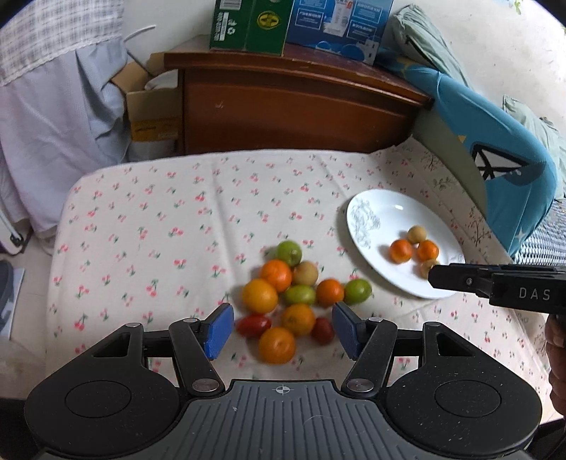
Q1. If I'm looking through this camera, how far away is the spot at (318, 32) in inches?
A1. Around 19.4 in.

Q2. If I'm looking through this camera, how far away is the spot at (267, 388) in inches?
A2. Around 2.4 in.

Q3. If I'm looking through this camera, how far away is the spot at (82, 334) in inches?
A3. Around 7.5 in.

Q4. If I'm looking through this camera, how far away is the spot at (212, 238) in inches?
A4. Around 11.8 in.

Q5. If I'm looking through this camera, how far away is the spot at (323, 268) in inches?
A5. Around 12.0 in.

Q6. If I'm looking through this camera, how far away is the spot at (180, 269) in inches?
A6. Around 10.5 in.

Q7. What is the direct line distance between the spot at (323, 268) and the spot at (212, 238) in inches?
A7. About 5.3 in.

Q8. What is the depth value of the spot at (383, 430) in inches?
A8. The spot at (383, 430) sits about 1.7 in away.

